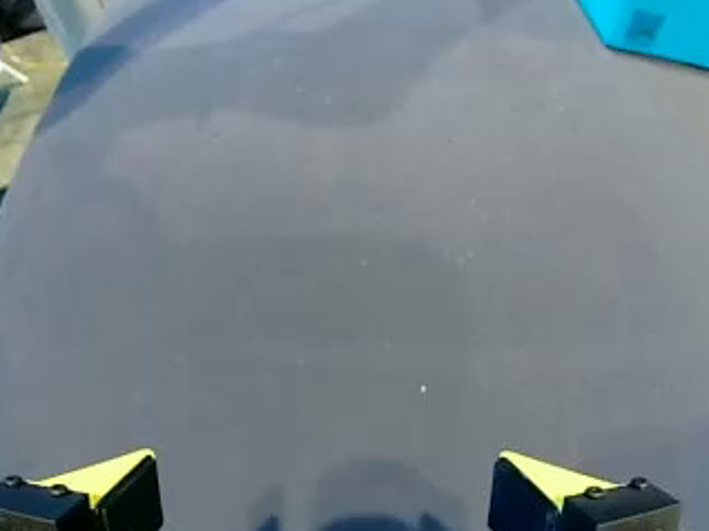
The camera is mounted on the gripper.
How far into the scene is pixel 224,74, counting from the camera? Report lengths in mm. Roughly 430 millimeters
Is it pixel 141,514 or pixel 215,119 that's farther from the camera? Pixel 215,119
How much distance lies between pixel 324,282 and pixel 141,514, point to point? Report lengths in mm. Roughly 234 millimeters
What's the as-the-crow-flies distance from pixel 224,74 to pixel 656,99? Report lengths in mm. Roughly 451 millimeters
Pixel 453,34 is it farther from camera than pixel 324,282? Yes
